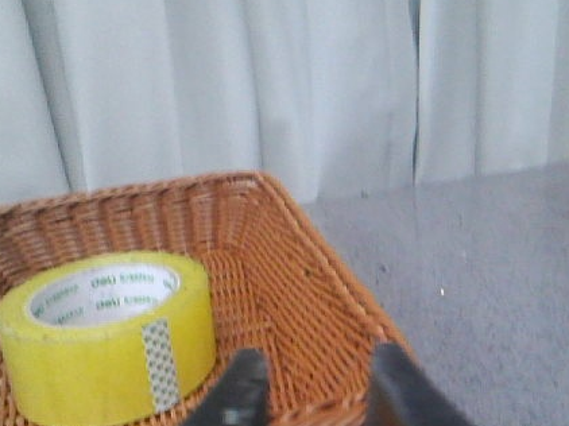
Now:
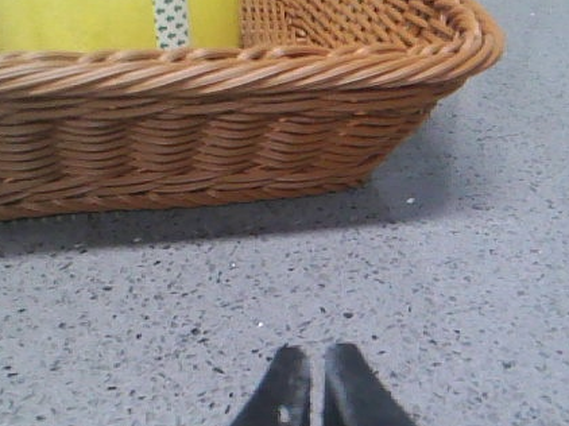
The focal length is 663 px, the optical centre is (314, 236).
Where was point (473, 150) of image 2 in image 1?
hidden
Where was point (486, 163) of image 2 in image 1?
out of view
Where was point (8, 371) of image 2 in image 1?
out of view
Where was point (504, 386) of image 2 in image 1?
out of view
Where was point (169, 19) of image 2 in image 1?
[156, 356]
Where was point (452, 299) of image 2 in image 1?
out of view
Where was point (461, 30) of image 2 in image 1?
hidden
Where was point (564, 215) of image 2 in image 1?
out of view
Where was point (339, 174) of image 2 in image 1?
out of view
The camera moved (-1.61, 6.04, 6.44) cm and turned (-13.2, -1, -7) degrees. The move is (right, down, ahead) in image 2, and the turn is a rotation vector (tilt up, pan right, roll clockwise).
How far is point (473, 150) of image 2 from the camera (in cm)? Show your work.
Match in image 1: hidden, so can't triangulate
Depth by eye ≈ 29.2 cm
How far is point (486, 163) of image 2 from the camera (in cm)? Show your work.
Match in image 1: out of view, so can't triangulate
Depth by eye ≈ 28.2 cm
